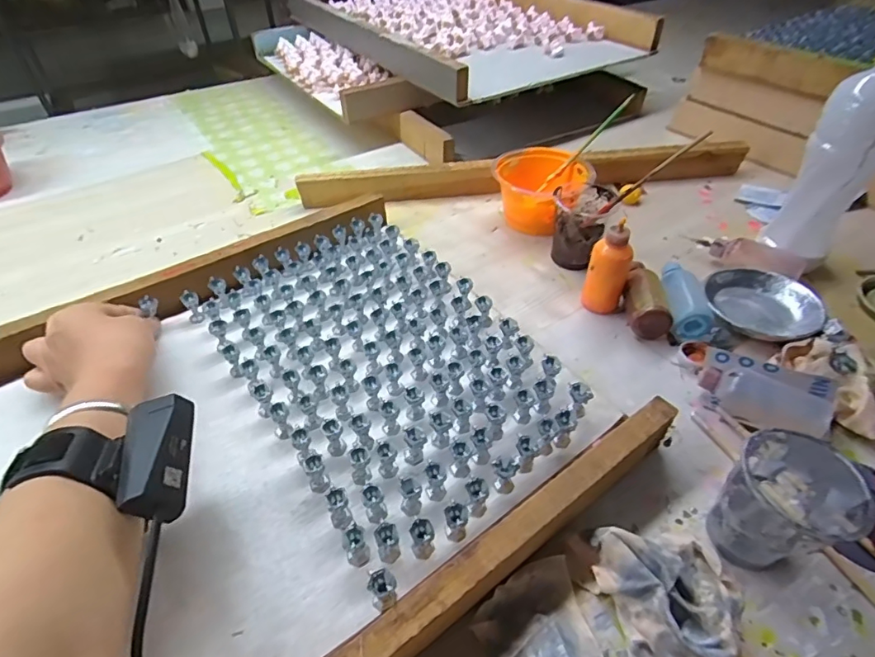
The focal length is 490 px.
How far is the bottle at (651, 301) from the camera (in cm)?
47.7
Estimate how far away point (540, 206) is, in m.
0.561
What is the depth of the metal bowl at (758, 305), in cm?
47.9
